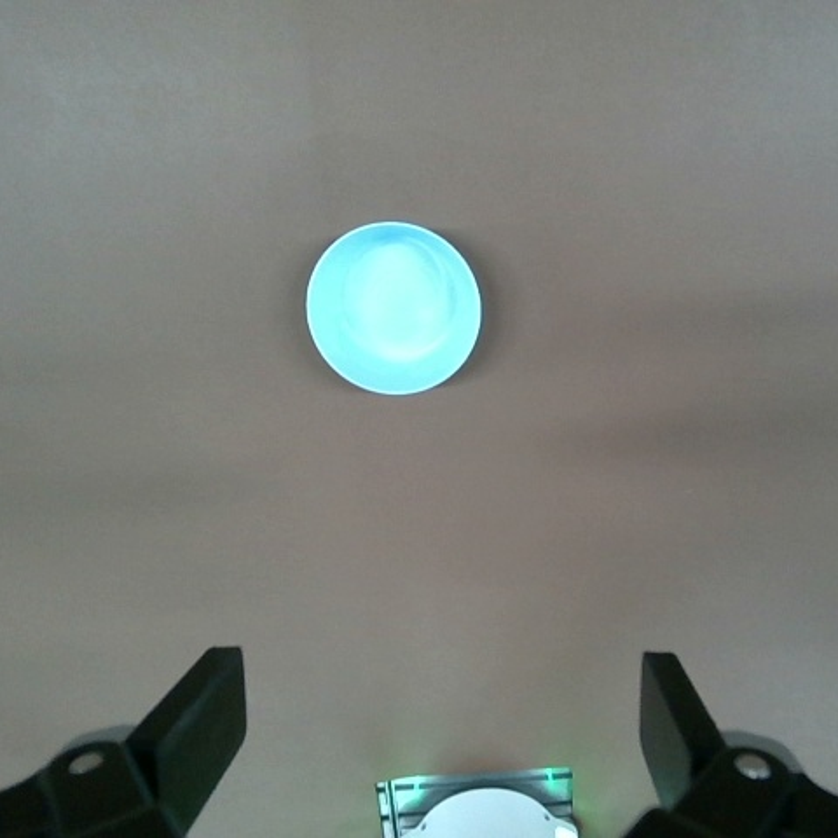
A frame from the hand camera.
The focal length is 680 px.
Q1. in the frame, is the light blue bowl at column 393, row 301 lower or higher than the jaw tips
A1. Higher

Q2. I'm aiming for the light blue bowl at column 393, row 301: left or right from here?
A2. Left

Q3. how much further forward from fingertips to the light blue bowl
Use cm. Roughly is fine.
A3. 36 centimetres

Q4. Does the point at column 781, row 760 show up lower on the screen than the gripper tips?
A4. Yes

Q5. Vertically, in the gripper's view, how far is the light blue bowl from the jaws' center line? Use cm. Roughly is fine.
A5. Up: 11 centimetres

